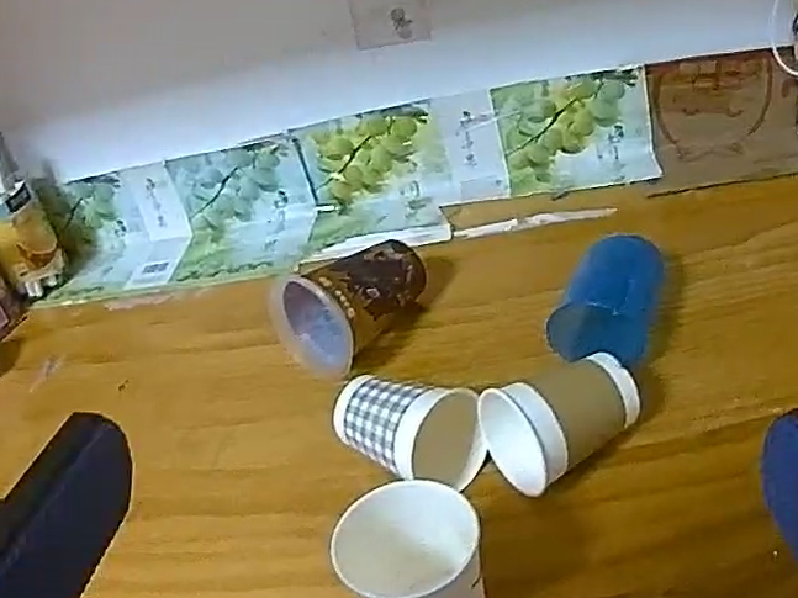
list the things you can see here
there are five cups, a wooden table, printed panels with green fruit, a piece of brown cardboard, a white wall and two dark gripper fingers.
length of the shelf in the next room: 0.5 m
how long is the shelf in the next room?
the shelf in the next room is 0.5 m long.
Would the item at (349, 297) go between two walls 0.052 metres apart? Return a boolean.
False
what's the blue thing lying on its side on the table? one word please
cup
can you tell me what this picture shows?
a wooden table with several cups on it, most of them tipped over, in front of some printed panels with green fruit on them.
